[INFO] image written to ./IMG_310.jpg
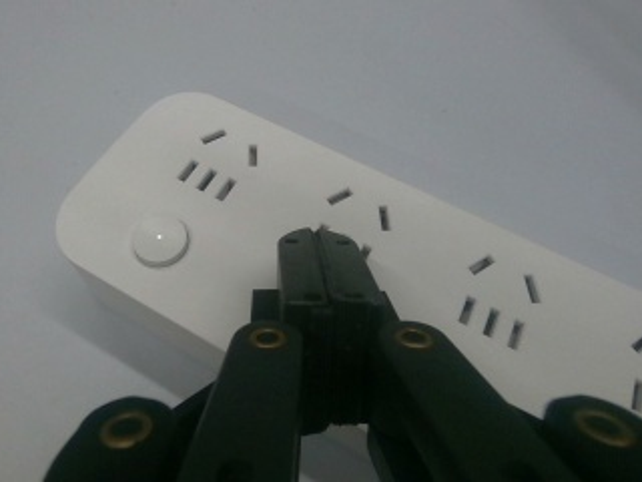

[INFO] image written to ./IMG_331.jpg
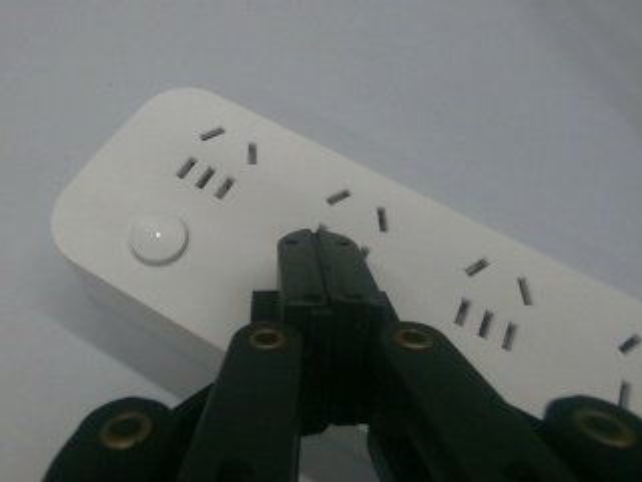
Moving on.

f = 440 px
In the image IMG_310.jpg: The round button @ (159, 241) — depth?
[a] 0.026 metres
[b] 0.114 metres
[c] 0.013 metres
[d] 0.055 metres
b
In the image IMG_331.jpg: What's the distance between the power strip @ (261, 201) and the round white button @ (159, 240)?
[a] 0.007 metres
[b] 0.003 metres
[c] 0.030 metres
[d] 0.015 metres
c
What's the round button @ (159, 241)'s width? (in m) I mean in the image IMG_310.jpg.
0.015 metres
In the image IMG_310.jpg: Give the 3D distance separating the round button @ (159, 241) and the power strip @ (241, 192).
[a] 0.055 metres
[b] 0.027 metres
b
